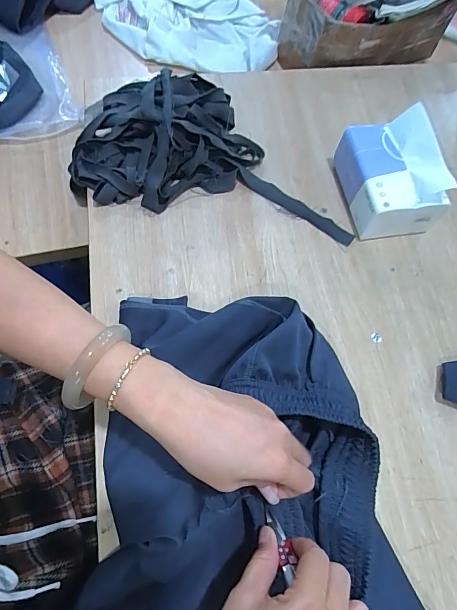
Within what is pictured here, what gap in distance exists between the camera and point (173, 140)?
44.8cm

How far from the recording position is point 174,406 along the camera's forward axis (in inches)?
9.86

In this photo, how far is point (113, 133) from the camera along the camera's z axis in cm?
46.1

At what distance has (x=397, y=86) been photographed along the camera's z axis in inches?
23.55

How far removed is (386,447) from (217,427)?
211mm

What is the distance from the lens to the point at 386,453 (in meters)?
0.377

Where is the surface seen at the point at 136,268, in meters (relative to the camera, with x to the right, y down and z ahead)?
(-0.104, -0.039, 0.426)

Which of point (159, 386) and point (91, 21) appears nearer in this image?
point (159, 386)

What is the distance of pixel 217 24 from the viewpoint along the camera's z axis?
65.1 cm

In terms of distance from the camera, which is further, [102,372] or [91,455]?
[91,455]

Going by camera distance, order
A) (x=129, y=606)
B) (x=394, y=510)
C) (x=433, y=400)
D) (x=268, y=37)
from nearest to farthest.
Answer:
(x=129, y=606) < (x=394, y=510) < (x=433, y=400) < (x=268, y=37)

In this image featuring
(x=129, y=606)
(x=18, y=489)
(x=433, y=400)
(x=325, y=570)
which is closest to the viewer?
(x=325, y=570)

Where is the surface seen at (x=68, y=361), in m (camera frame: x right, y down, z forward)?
(-0.106, 0.037, 0.243)

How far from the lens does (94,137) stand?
474 mm

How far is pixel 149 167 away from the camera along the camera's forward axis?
1.482 ft

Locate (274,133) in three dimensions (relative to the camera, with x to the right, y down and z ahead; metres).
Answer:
(0.055, -0.217, 0.521)

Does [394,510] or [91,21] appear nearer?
[394,510]

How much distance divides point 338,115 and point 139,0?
0.357 metres

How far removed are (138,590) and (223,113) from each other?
19.72 inches

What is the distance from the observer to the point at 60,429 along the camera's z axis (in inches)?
13.68

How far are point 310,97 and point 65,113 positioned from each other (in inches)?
13.08

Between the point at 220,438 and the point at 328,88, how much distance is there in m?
0.526

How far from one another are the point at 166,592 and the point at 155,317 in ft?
0.774
